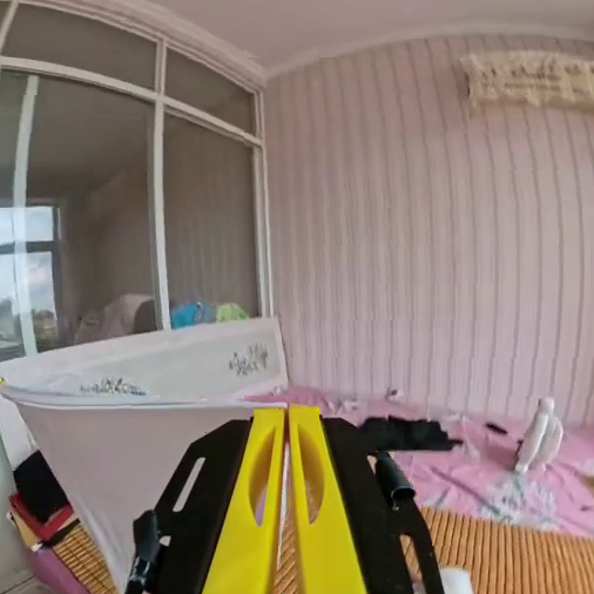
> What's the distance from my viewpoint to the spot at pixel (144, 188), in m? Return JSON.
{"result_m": 1.76}
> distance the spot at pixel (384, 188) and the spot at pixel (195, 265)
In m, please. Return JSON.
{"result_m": 1.33}
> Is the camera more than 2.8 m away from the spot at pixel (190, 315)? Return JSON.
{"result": false}
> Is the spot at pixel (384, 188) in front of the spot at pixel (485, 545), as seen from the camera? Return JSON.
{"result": false}
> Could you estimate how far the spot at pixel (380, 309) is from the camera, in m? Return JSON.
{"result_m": 2.25}
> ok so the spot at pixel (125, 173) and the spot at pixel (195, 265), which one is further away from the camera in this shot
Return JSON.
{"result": "spot at pixel (195, 265)"}
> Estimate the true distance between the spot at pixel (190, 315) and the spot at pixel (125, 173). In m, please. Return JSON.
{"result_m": 0.96}
